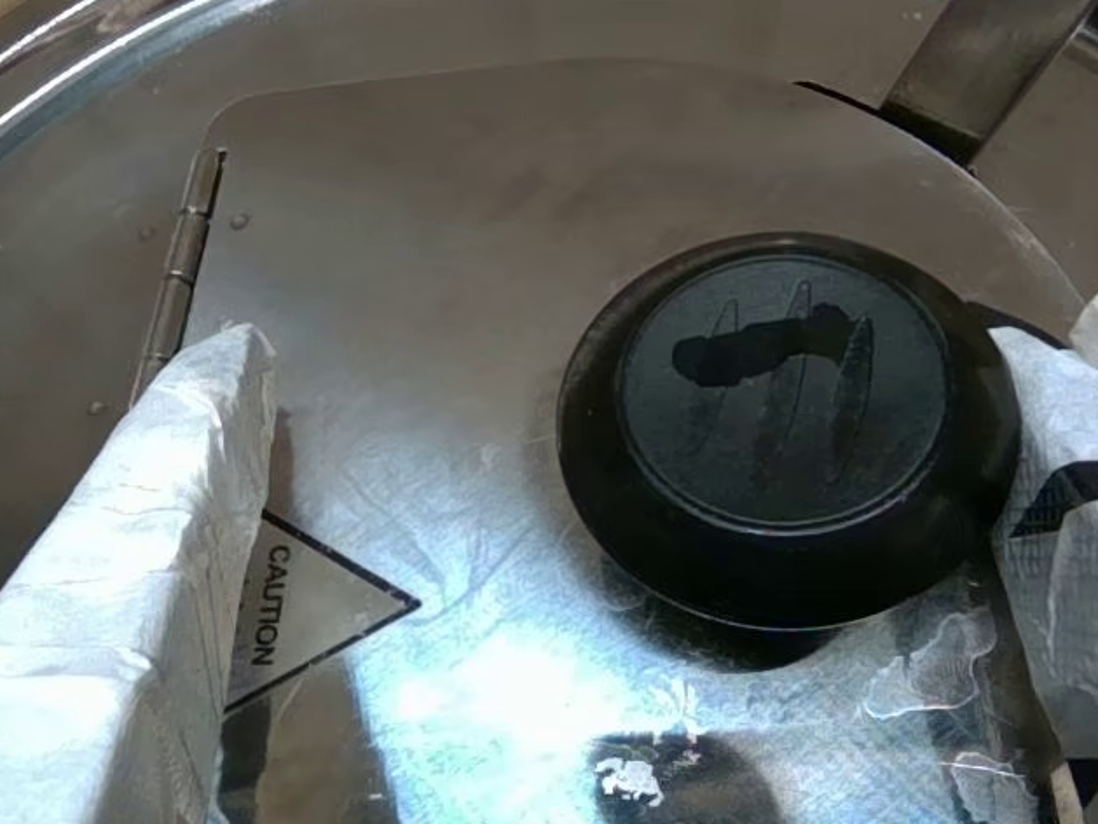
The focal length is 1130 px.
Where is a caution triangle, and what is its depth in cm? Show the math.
Pixel: (304, 603)
Opposite edges: (258, 699), (342, 556)
Apparent size = √((342 - 258)² + (699 - 556)²) = 166 px
Real size ≈ 1.7 cm
Distance = focal length · real size / apparent size = 1130 · 1.7 / 166 = 11.6 cm
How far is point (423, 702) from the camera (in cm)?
11.3
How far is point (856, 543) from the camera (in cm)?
9.9
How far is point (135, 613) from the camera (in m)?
0.083
